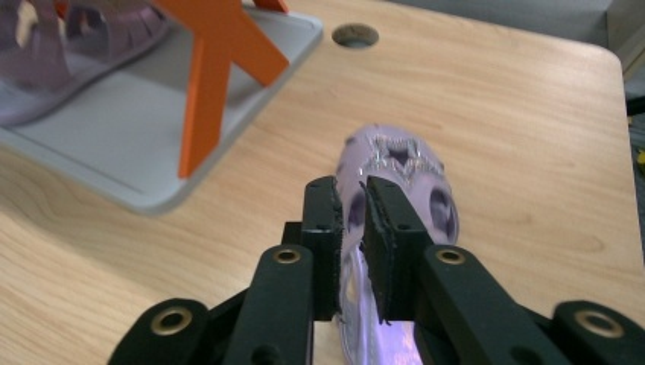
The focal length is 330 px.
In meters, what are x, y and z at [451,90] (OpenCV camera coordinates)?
(0.115, -0.081, 0.292)

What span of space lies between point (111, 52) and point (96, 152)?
4.10 inches

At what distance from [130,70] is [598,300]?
15.33 inches

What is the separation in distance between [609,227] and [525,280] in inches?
2.94

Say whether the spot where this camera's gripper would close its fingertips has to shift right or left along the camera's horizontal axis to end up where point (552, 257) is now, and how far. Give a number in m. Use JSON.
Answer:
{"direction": "right", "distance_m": 0.132}

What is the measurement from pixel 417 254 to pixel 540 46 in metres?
0.36

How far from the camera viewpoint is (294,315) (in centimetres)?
5.4

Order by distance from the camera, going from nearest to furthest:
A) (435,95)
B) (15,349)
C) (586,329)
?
(586,329) → (15,349) → (435,95)

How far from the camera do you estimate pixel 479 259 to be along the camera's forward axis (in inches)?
7.89

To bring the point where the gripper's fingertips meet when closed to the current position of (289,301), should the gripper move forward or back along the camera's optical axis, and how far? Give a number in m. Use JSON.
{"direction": "back", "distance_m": 0.056}

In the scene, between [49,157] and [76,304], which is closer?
[76,304]

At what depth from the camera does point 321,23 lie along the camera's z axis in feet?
1.12

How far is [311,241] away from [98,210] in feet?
0.68

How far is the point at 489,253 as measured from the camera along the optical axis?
20.2 cm

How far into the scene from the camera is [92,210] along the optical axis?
0.727 feet

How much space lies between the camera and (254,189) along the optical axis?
23.1 cm

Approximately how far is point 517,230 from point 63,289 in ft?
0.91

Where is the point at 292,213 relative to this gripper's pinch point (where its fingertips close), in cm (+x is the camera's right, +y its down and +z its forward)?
(-2.8, 1.4, 10.6)

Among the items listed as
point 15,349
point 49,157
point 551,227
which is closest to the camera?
point 15,349

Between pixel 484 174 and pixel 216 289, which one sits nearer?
pixel 216 289

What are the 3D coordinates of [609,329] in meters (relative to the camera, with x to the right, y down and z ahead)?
(0.047, 0.024, 0.053)

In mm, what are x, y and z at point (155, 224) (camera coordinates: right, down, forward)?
(-108, 28, 215)

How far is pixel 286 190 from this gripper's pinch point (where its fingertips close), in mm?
122

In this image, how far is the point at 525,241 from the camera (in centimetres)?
20.7

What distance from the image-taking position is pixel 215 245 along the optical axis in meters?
0.21

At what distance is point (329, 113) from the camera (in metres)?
0.28

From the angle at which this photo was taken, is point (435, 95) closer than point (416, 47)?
Yes
